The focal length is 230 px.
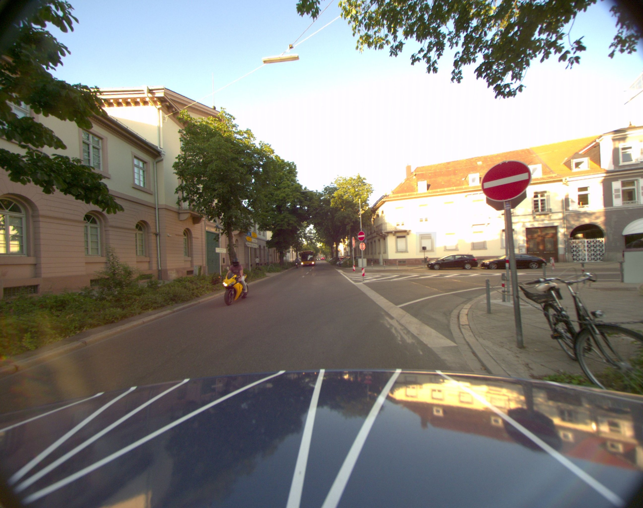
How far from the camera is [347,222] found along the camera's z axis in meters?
27.8

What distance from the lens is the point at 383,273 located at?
20.2 metres

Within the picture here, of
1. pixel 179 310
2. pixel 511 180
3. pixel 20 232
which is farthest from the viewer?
pixel 20 232

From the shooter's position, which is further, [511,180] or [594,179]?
[594,179]

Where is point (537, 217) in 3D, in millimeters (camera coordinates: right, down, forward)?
(21865, -3920, 22960)

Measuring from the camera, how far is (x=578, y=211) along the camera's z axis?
21.7 m

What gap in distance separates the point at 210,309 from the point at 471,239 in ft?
88.4

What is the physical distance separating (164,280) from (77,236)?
19.2ft

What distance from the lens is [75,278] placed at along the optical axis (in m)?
10.7

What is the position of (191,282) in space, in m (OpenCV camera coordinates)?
(-7.28, 1.43, 12.55)

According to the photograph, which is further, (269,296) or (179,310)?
(269,296)

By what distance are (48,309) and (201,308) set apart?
375 centimetres

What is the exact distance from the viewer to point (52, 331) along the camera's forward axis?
472 centimetres

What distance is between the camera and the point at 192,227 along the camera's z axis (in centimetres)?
1963

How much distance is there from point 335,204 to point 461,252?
15690mm

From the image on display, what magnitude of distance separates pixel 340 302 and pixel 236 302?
3910 mm

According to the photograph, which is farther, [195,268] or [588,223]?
[588,223]

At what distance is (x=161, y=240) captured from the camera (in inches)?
637

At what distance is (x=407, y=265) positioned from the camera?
27661mm

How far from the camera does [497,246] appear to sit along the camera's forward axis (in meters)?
24.2

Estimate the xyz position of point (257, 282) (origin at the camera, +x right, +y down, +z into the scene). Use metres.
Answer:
(-4.82, 1.95, 16.79)

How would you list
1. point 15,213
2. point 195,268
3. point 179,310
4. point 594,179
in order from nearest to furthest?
1. point 179,310
2. point 15,213
3. point 195,268
4. point 594,179

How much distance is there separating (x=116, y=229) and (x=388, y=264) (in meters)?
25.7
